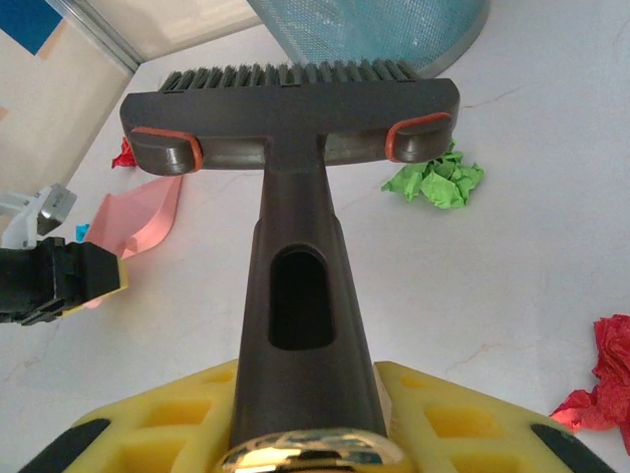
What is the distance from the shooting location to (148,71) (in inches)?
29.43

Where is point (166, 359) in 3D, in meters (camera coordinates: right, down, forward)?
(-0.143, 0.117, 0.375)

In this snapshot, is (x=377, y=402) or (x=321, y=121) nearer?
(x=377, y=402)

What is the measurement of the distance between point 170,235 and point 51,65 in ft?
1.638

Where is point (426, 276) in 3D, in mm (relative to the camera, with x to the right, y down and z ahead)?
(83, 30, 291)

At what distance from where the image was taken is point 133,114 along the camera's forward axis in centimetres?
15.1

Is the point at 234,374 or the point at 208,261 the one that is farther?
the point at 208,261

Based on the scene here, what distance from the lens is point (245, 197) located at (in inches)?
17.03

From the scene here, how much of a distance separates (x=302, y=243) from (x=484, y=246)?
23.2cm

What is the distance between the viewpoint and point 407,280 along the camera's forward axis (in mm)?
297

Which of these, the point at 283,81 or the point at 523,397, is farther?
the point at 523,397

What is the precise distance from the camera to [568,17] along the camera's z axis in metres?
0.342

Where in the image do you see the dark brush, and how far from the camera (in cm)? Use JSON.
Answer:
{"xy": [296, 107], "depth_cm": 14.8}

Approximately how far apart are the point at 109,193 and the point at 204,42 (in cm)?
34.7

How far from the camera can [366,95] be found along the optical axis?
15.4cm

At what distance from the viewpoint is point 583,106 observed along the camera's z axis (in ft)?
0.970

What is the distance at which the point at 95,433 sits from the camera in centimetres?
6.0

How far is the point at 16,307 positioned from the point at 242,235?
0.664 feet
